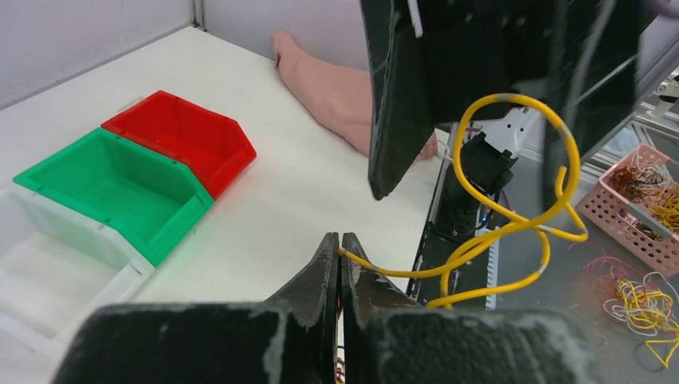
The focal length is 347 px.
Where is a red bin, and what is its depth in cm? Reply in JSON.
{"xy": [180, 136], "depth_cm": 58.7}
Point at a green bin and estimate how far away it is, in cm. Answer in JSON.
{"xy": [120, 188], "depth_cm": 50.1}
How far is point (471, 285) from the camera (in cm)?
52.8
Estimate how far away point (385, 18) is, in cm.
15.7
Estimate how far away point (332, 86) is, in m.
0.744
